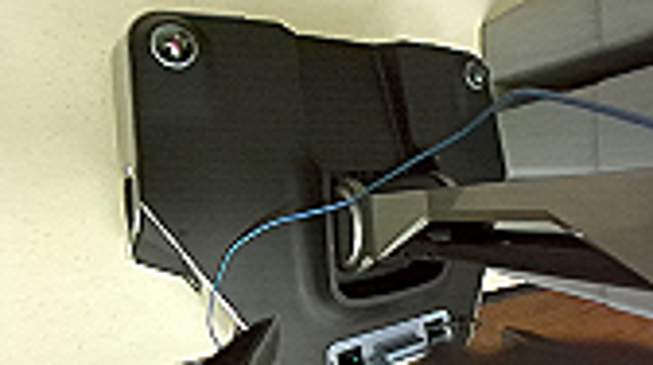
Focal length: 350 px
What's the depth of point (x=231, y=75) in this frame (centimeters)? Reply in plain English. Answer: Along the camera's viewing axis, point (x=231, y=75) is 47.1 cm out.
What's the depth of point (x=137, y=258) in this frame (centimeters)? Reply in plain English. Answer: Along the camera's viewing axis, point (x=137, y=258) is 47.1 cm out.
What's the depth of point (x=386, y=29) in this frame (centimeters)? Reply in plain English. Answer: Along the camera's viewing axis, point (x=386, y=29) is 94.2 cm out.
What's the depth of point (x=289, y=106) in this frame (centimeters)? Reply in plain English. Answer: Along the camera's viewing axis, point (x=289, y=106) is 49.5 cm out.
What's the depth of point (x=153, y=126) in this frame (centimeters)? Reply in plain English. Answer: Along the camera's viewing axis, point (x=153, y=126) is 42.3 cm out.
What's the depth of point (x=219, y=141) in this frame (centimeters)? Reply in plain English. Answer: Along the camera's viewing axis, point (x=219, y=141) is 45.1 cm out.
